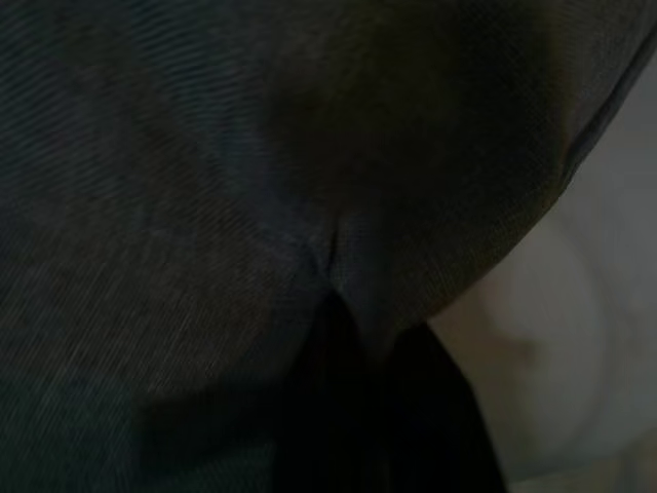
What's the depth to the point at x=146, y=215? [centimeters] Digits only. 7.5
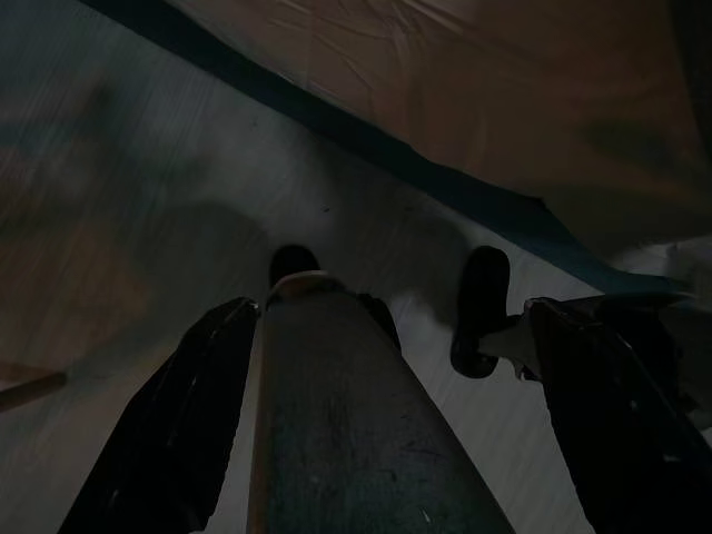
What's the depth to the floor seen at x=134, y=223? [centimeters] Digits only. 55.7
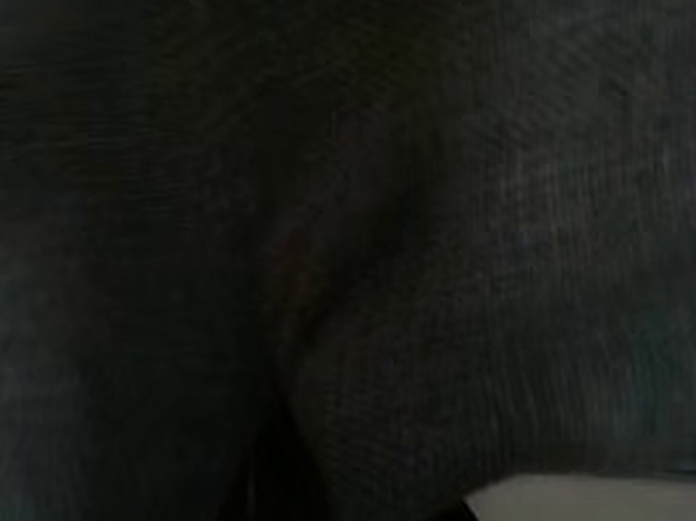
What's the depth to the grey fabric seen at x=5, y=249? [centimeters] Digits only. 9.5
